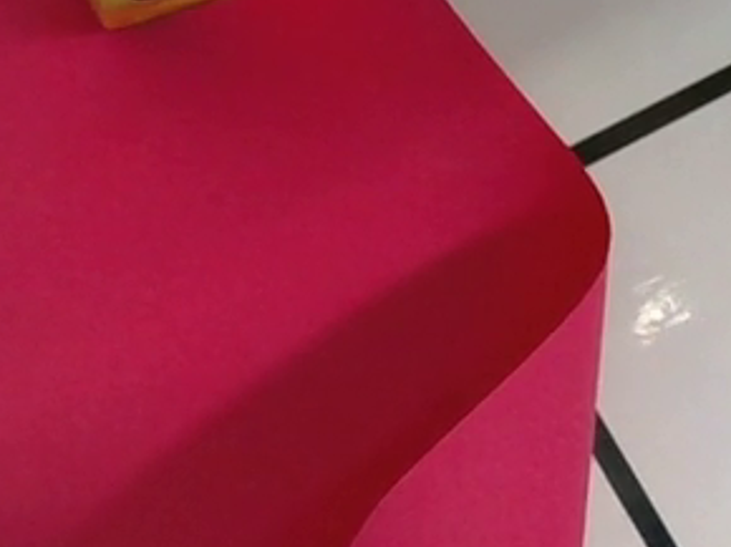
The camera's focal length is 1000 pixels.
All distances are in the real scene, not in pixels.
The distance from the spot at pixel (727,298) to the spot at pixel (389,202) is 2 in.
From where the picture was taken, the sheet at pixel (147,283) is about 5 in away.
The estimated depth of the spot at pixel (707,333) from the camera is 6 in.
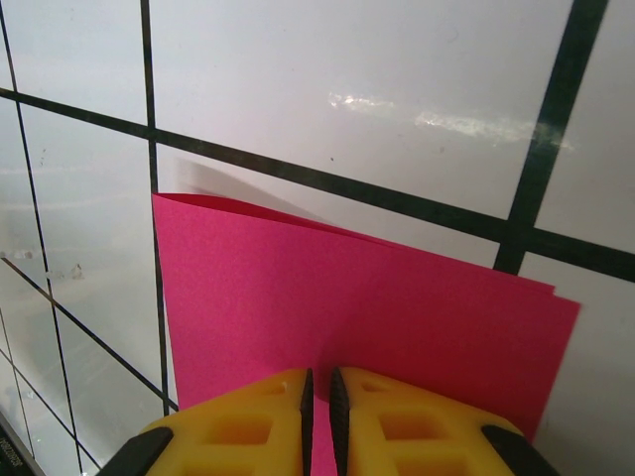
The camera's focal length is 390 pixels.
From where the picture was taken, the sheet at pixel (337,307) is about 3 in away.
The estimated depth of the spot at pixel (317,17) from the camera is 3 in.
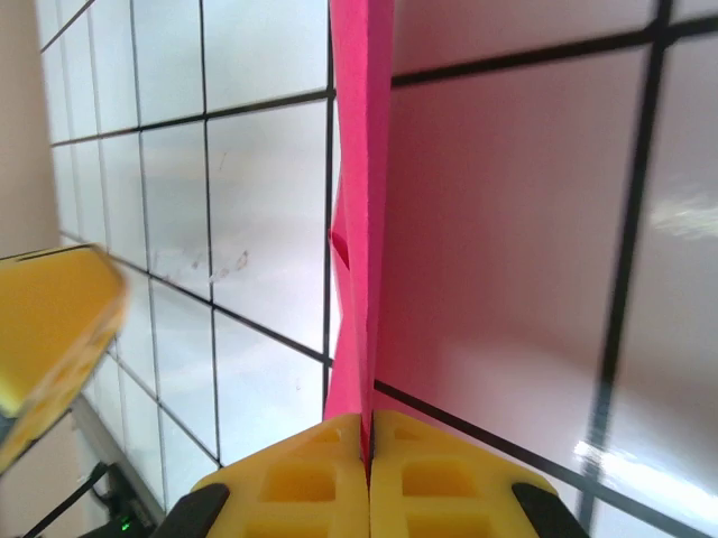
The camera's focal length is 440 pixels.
From where the picture was taken, the spot at pixel (302,348) is about 7 in away.
The estimated depth of the spot at pixel (322,63) from the camera is 6 in.
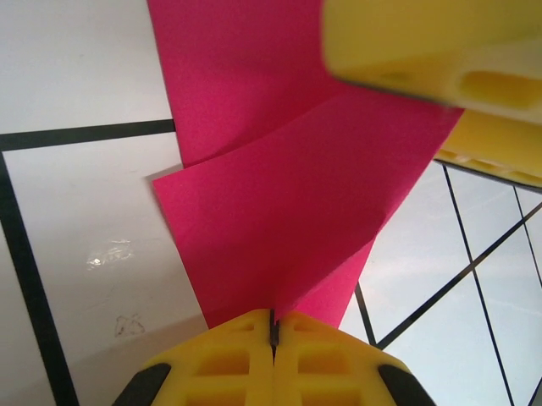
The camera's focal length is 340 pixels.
From where the picture was taken, the spot at pixel (13,308) is about 3 in away.
The estimated depth of the spot at pixel (514,330) from the camera is 8 in.
